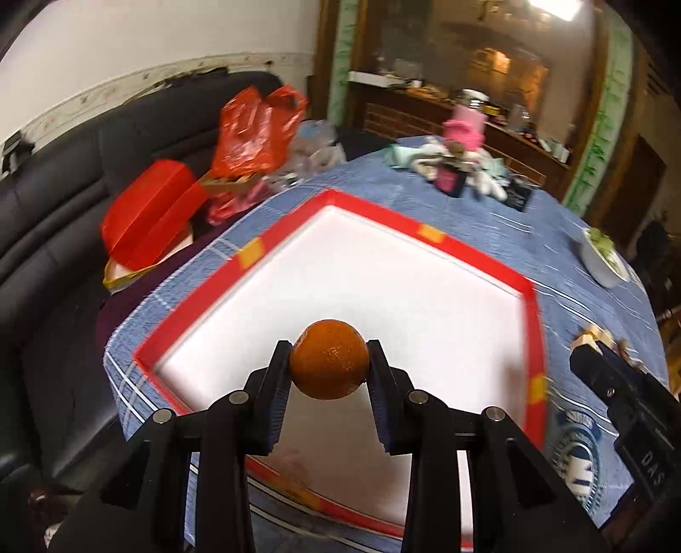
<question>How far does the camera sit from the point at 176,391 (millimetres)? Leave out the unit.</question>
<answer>139</answer>
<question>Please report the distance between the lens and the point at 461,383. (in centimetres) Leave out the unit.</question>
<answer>16.7</answer>
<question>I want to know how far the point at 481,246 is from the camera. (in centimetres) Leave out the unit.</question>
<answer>29.8</answer>
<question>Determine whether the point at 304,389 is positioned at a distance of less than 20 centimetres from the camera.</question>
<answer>Yes</answer>
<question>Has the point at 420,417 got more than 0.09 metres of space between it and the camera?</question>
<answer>No</answer>
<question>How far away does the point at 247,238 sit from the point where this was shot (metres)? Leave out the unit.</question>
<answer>0.247</answer>
